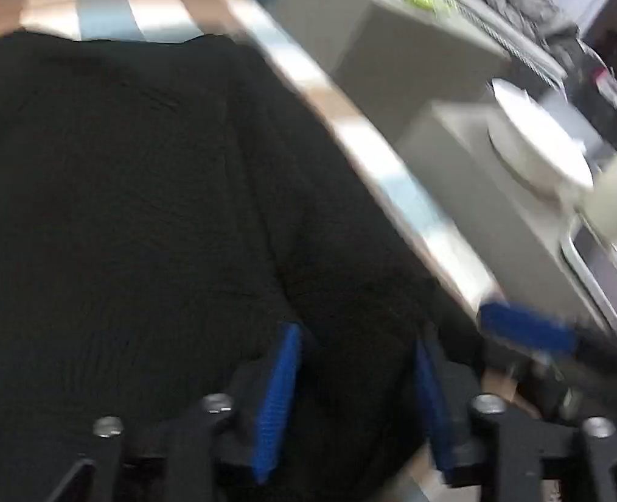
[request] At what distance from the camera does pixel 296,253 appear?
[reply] I'd say 0.224 m.
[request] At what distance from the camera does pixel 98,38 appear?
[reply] I'd say 0.290 m.
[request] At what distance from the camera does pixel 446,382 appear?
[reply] I'd say 0.091 m.
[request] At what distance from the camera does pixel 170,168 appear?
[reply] I'd say 0.223 m.
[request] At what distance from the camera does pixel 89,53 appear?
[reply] I'd say 0.251 m.
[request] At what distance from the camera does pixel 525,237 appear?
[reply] I'd say 0.309 m.
